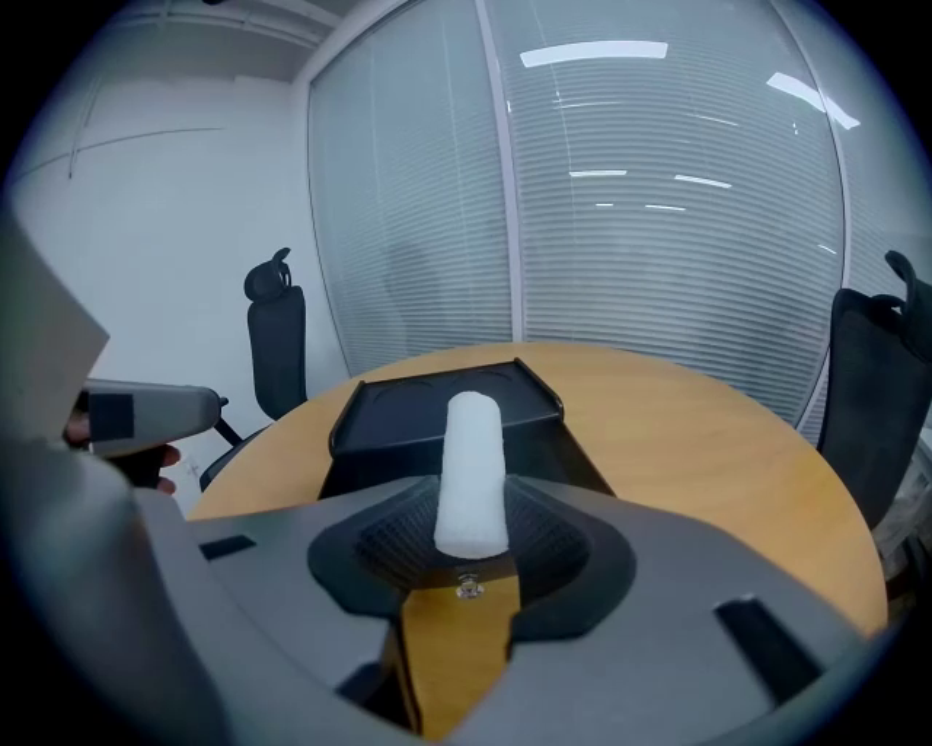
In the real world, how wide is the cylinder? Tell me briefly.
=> It measures about 3.3 cm.
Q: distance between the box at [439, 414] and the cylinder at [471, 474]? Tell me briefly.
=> approx 12.7 cm
